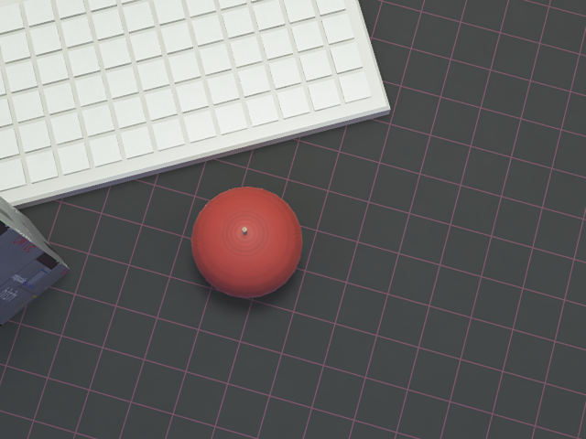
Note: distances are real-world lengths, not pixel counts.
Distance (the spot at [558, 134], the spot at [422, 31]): 10 cm.
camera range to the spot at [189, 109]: 61 cm.
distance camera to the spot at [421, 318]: 60 cm.
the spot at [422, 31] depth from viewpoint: 64 cm.
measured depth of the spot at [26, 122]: 61 cm.
